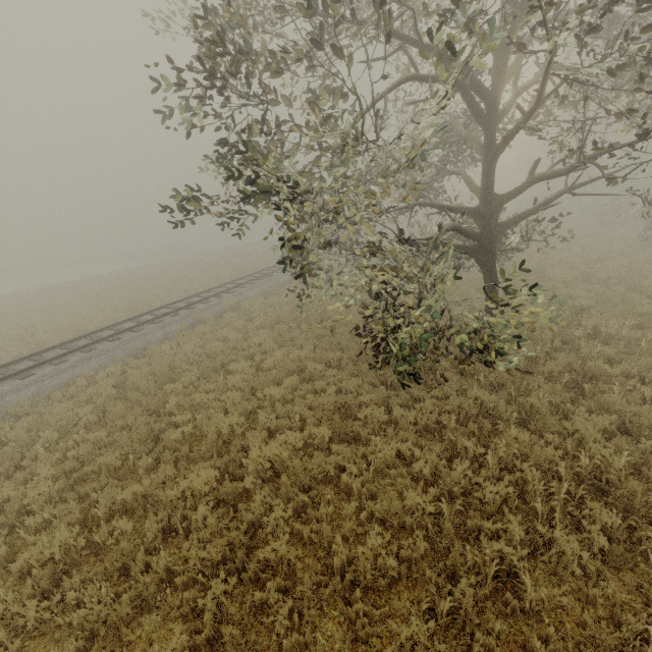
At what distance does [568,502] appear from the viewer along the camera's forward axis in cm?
462

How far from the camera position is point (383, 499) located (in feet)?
18.4

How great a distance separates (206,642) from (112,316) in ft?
61.9

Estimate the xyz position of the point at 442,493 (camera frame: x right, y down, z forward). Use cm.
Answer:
(201, 289, 561)

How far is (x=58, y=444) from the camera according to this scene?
27.5 ft

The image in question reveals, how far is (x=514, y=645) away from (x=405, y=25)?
12154 mm

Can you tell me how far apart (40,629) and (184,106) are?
8064mm

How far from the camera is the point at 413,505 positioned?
5.25m

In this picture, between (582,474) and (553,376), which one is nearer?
(582,474)

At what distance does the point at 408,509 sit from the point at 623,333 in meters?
8.77

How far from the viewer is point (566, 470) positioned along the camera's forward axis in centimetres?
534

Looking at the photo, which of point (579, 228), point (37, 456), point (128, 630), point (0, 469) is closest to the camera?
point (128, 630)

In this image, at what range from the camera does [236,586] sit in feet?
15.7

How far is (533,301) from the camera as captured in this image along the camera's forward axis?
5.41 m

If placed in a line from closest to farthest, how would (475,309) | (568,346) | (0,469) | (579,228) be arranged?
(0,469)
(568,346)
(475,309)
(579,228)

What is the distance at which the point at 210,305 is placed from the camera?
18109mm

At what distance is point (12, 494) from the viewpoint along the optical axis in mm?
6551

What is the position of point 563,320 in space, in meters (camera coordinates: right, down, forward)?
(8.19, -0.19, 11.23)

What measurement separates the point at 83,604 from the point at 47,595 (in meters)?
1.11

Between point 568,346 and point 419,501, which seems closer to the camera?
point 419,501

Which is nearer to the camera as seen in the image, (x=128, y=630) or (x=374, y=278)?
(x=128, y=630)
